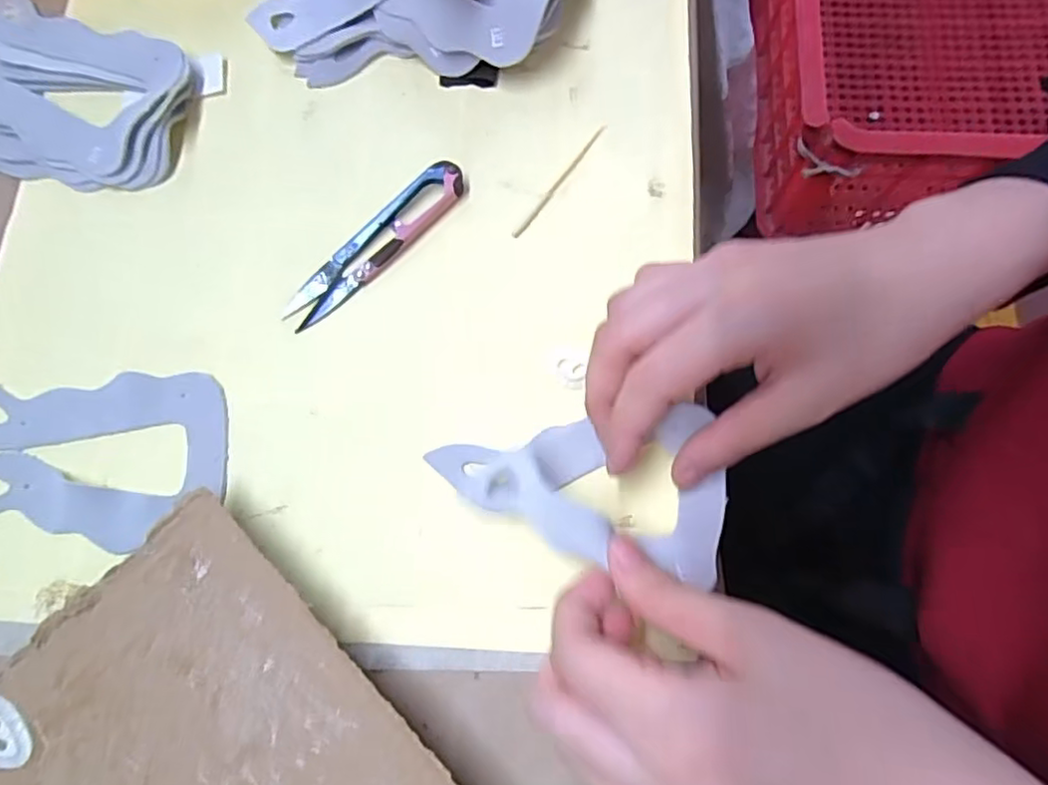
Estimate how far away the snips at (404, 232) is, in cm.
28.9
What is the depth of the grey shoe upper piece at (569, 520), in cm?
25.1
